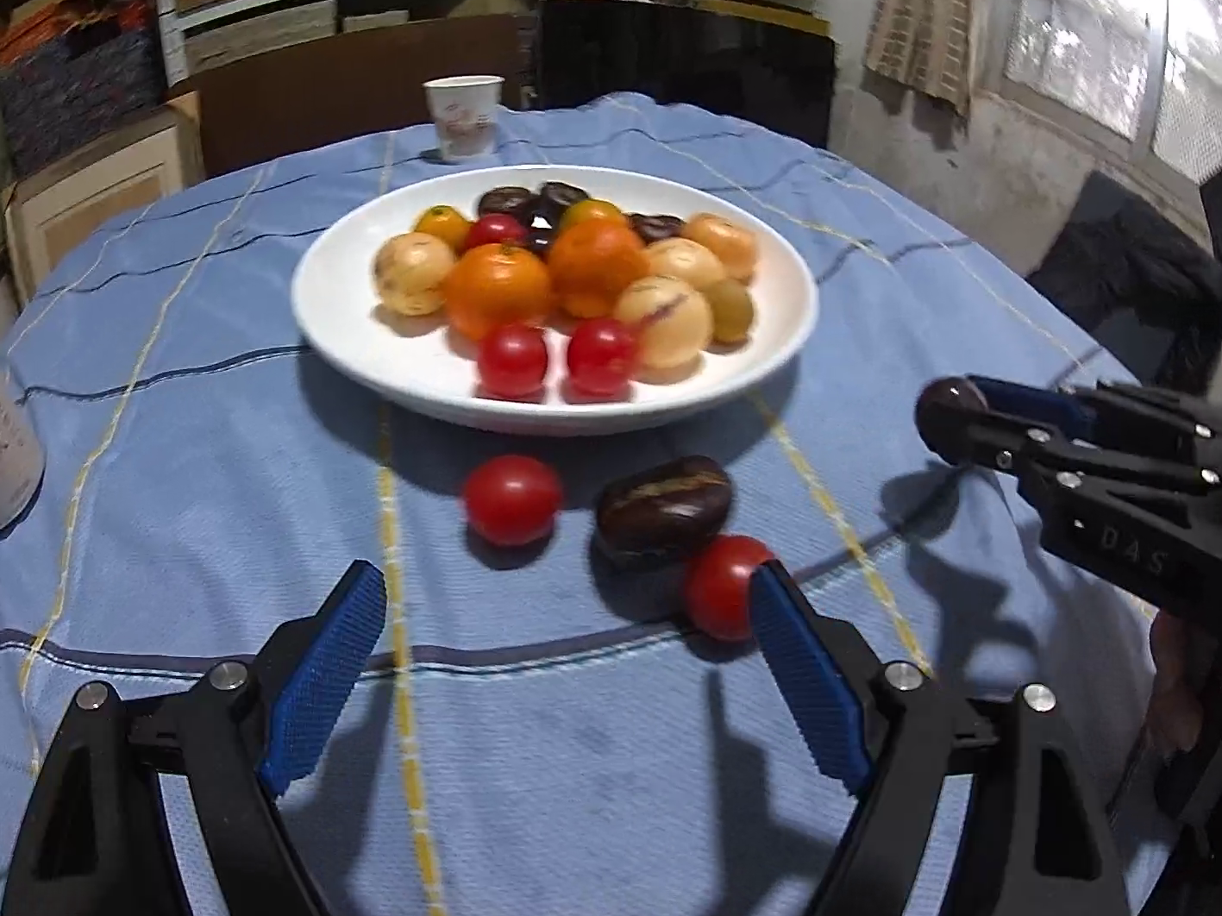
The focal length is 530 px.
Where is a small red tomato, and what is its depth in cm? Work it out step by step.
Position in the image: (512, 498)
Edges: (465, 511), (560, 489)
Size in pixels = √((560 - 465)² + (511 - 489)²) = 98 px
True size ≈ 3.0 cm
Depth = focal length × true size / size in pixels = 530 × 3.0 / 98 = 16.2 cm
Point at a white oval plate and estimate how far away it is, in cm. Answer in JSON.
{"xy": [422, 365], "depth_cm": 21.9}
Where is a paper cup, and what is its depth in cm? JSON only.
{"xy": [465, 104], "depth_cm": 41.7}
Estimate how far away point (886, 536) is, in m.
0.170
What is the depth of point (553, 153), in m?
0.483
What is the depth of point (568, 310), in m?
0.236
